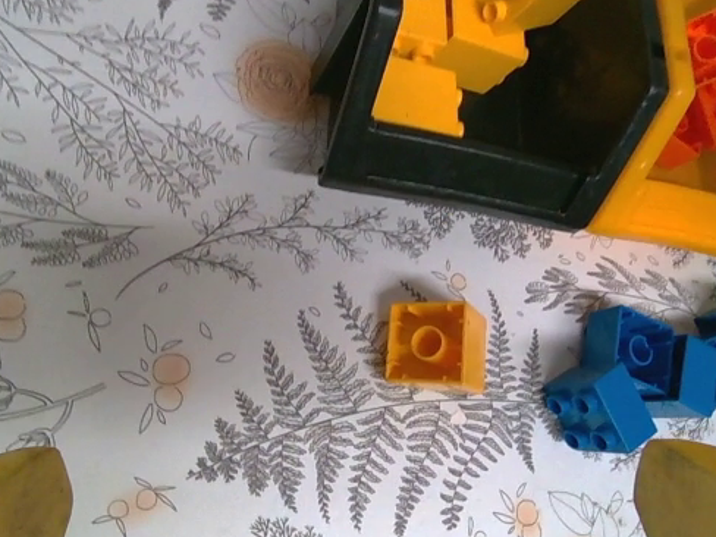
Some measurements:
[INFO] side shift to align with the black container seen at (483, 187): right by 5.4 cm
[INFO] fingers to the black container seen at (483, 187) forward along the tool axis: 14.7 cm
